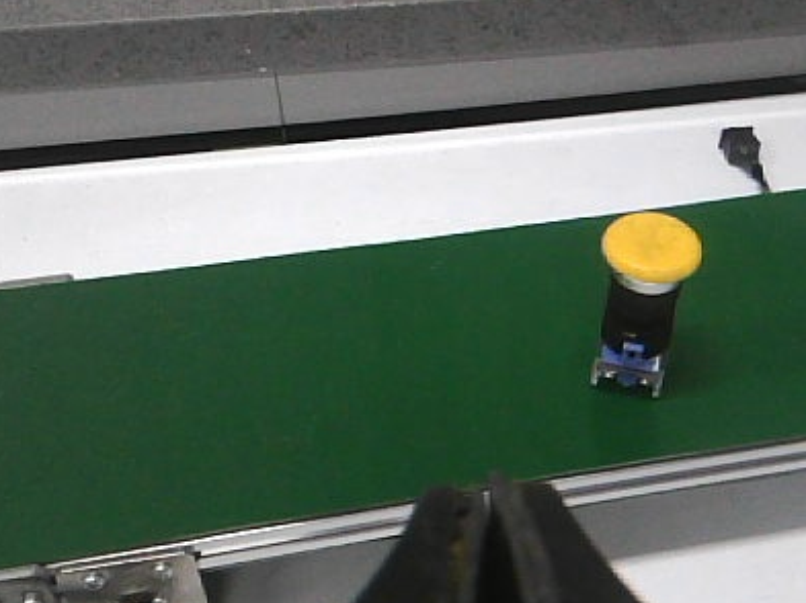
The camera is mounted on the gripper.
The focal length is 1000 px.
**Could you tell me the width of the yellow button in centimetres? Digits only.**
3.4

